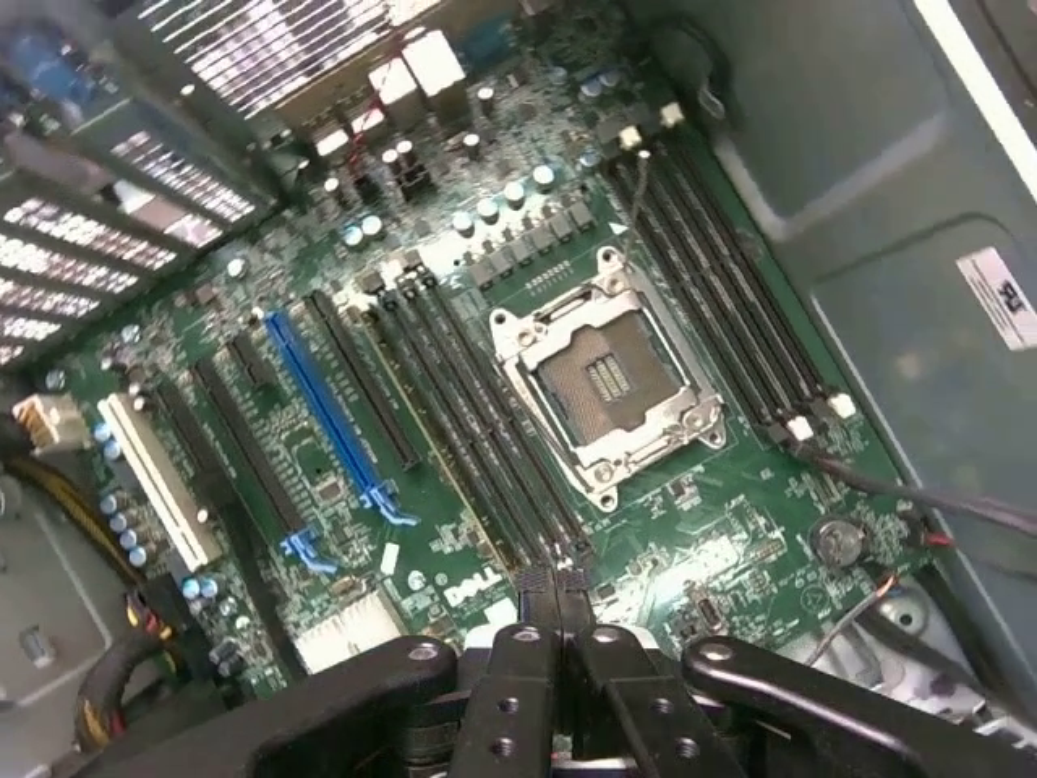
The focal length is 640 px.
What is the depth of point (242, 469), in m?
0.294
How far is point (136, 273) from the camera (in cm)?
27.7
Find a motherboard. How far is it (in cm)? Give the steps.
Location: (520, 341)
Edge pixels: (181, 588), (772, 262)
Size in the image = √((772 - 181)² + (588 - 262)²) = 675 px
Physical size ≈ 30.6 cm
Depth = focal length · physical size / size in the image = 640 · 30.6 / 675 = 29.0 cm
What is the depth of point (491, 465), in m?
0.288
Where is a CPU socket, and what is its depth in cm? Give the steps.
Location: (606, 373)
Edge pixels: (560, 296), (657, 460)
Size in the image = √((657 - 560)² + (460 - 296)²) = 191 px
Physical size ≈ 8.4 cm
Depth = focal length · physical size / size in the image = 640 · 8.4 / 191 = 28.1 cm
